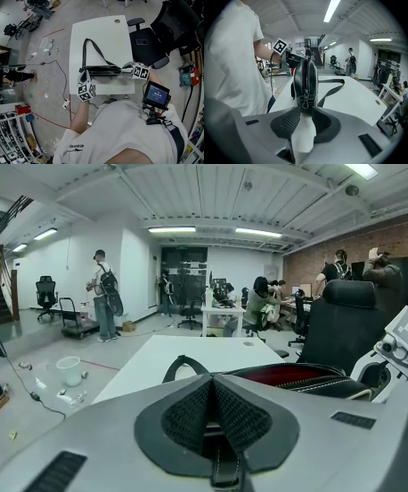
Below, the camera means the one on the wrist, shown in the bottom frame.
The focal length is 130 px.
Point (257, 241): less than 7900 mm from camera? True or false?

true

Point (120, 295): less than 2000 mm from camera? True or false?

false

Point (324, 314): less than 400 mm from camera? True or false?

false

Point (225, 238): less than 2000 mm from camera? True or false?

false

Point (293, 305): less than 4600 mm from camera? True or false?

true

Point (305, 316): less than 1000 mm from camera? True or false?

false

